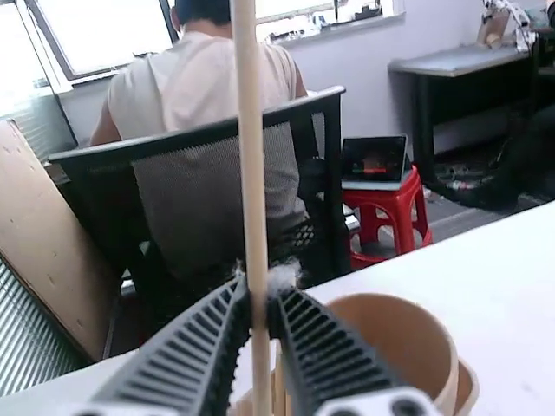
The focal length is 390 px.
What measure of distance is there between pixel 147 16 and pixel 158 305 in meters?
1.76

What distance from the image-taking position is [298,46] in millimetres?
2166

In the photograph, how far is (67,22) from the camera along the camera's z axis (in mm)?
1995

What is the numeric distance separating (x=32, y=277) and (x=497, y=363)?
111.7cm

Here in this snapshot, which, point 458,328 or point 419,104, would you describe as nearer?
point 458,328

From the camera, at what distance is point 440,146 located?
2.40m

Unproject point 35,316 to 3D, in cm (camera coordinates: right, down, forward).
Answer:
(-61.4, 29.9, 104.2)

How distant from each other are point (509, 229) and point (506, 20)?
201.5cm

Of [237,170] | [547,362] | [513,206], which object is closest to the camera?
[547,362]

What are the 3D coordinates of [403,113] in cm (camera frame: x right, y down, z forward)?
(83.7, -55.9, 244.8)

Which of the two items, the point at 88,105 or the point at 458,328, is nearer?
the point at 458,328

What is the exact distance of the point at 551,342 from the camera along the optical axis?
1.211ft

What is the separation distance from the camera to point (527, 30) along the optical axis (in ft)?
6.31

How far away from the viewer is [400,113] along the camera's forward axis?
8.017 feet

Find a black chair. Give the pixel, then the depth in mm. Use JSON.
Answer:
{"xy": [209, 156], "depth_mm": 710}

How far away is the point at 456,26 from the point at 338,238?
203.8 centimetres

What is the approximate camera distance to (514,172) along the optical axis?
1826 millimetres

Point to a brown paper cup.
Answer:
[399,342]

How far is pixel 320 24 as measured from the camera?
7.402 feet
